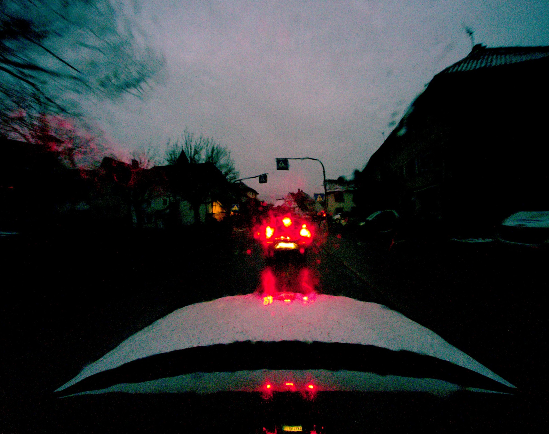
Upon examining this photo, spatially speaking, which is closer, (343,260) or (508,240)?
(508,240)

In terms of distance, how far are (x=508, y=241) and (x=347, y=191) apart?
37.0m

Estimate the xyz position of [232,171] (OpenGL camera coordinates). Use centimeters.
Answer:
(-377, 353, -1677)

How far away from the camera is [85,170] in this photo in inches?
505

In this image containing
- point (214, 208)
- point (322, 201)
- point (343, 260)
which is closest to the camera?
point (343, 260)

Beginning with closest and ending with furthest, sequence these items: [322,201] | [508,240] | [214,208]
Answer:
[508,240] → [322,201] → [214,208]

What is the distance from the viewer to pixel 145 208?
31.2 m

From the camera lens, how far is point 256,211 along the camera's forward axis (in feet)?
112

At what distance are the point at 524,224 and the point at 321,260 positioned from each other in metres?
4.78

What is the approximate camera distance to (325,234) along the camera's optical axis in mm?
15118

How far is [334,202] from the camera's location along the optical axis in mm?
41199

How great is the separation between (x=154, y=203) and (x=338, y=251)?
3125cm

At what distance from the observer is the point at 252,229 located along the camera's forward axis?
24253 millimetres

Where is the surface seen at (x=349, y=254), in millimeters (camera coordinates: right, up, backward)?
(2631, -1402, -7558)

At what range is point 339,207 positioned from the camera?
1618 inches

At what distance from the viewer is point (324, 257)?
24.3 ft

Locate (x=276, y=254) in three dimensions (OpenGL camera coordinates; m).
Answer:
(-0.06, -1.35, -7.22)

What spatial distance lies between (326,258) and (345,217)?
592 inches

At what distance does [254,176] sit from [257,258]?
728 inches

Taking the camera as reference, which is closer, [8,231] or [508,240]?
[508,240]

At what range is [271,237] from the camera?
24.1 ft

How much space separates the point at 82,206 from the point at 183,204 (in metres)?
32.0

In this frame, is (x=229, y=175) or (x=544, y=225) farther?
(x=229, y=175)
